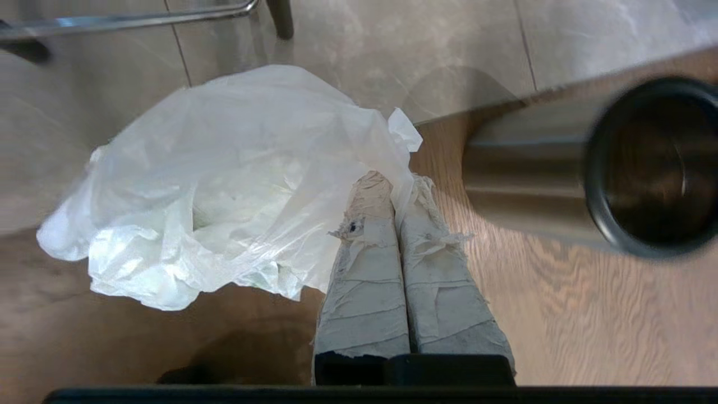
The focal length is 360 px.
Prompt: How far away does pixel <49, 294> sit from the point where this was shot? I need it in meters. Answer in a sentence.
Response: The range from the camera to pixel <49, 294> is 0.601 m.

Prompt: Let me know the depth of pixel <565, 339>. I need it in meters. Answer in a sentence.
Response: The distance between the lens and pixel <565, 339> is 0.745 m.

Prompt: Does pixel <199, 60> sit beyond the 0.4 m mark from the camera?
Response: Yes.

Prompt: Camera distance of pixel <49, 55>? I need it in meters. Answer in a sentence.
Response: Seen from the camera, pixel <49, 55> lies at a depth of 0.587 m.

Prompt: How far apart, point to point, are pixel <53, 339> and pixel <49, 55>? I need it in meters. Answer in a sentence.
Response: From pixel <53, 339> to pixel <49, 55> it is 0.473 m.

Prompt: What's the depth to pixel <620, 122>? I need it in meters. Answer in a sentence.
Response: Relative to the camera, pixel <620, 122> sits at a depth of 0.387 m.

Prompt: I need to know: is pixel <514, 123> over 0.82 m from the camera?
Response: No.

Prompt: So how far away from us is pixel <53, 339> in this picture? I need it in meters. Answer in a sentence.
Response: Seen from the camera, pixel <53, 339> lies at a depth of 0.605 m.

